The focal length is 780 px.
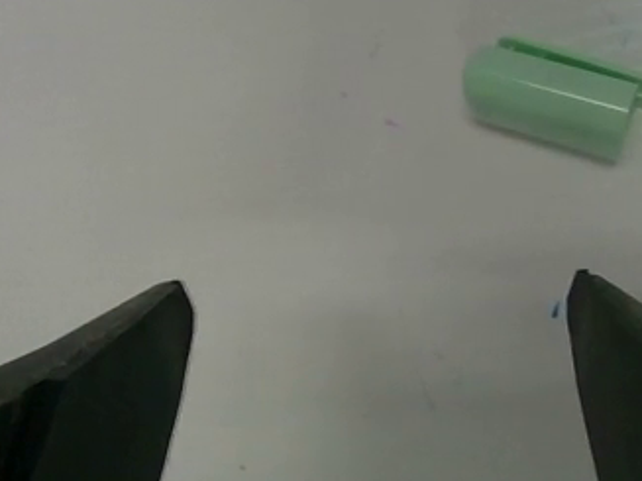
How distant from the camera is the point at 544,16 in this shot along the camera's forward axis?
0.612 ft

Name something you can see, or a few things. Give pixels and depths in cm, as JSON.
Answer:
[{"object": "small pale green cap", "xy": [552, 99], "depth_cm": 17.1}]

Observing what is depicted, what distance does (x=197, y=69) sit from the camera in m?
0.23

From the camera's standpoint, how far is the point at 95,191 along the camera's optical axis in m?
0.26

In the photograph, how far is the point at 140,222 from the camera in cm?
25.4

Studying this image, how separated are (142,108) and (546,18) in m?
0.13

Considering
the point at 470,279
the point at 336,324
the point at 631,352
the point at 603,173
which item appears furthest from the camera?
the point at 336,324

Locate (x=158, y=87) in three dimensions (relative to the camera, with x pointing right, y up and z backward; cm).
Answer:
(-4.9, 4.7, -24.0)

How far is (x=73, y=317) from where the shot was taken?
275mm

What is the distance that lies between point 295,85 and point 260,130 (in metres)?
0.02

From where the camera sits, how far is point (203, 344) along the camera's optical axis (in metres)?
0.25

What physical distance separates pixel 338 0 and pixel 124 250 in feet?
0.35

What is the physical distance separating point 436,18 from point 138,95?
98mm

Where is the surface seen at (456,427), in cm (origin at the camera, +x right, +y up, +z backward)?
(3.9, -5.3, -22.2)

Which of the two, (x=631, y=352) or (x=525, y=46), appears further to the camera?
(x=525, y=46)

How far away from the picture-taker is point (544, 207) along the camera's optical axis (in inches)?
7.76

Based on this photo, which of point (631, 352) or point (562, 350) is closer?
point (631, 352)

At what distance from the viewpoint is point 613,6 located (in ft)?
0.59
